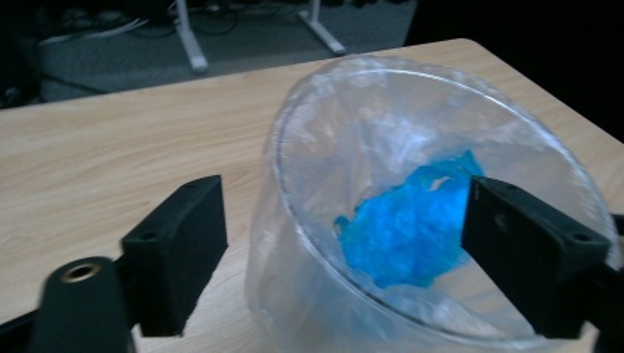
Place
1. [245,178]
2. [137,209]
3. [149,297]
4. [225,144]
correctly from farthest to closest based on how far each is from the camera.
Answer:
1. [225,144]
2. [245,178]
3. [137,209]
4. [149,297]

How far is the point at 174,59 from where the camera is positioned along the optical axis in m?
1.53

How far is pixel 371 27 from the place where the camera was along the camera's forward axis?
2084mm

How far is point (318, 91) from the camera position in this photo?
0.568 ft

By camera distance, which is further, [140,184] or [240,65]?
[240,65]

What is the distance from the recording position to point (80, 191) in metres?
0.29

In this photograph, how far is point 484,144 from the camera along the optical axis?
0.657ft

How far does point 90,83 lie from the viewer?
4.398 feet

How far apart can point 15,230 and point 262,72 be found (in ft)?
1.07

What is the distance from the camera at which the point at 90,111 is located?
1.191 feet

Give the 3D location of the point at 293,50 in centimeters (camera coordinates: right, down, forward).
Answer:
(-10.3, -69.2, 175.0)

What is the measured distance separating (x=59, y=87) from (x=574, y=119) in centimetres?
167.4

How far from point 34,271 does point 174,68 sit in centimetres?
143.8

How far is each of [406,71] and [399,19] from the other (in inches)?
92.30

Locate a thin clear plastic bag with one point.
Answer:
(346, 124)

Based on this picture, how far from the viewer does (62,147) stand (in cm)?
32.4

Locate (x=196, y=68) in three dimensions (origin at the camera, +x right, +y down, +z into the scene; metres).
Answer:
(-0.537, -0.503, 1.476)

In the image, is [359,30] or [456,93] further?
[359,30]
